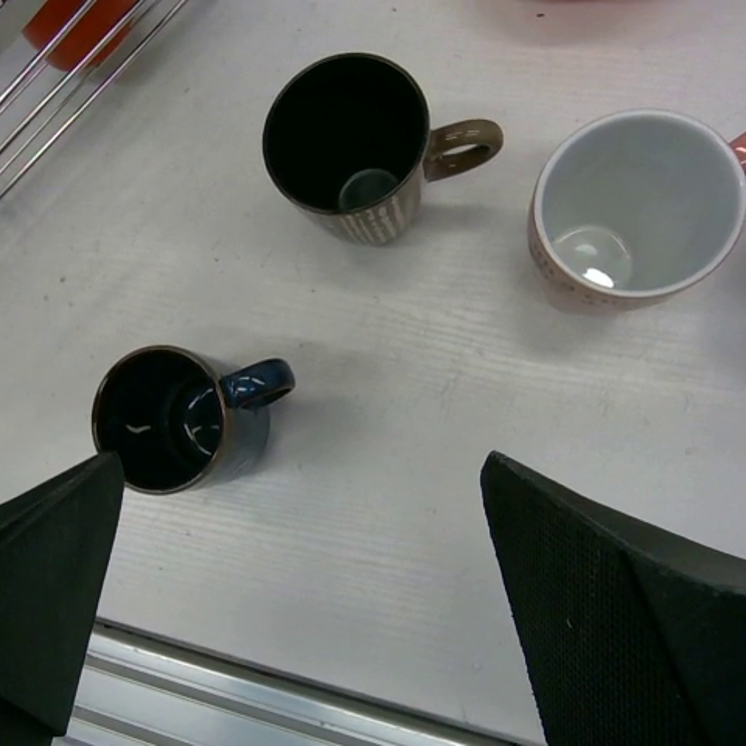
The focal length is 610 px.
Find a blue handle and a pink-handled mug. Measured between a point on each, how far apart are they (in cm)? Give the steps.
Blue handle: at (258, 383), depth ~ 25.5 cm
Pink-handled mug: at (637, 207), depth ~ 25.2 cm
Difference across the image ~ 17.4 cm
Depth difference = 25.5 - 25.2 = 0.3 cm
Total distance = sqrt(difference across the image**2 + depth difference**2) = sqrt(17.4**2 + 0.3**2) = 17.4 cm
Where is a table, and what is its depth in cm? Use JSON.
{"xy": [300, 599], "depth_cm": 31.3}
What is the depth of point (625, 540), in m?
0.09
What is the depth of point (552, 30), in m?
0.31
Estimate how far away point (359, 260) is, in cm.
32.1
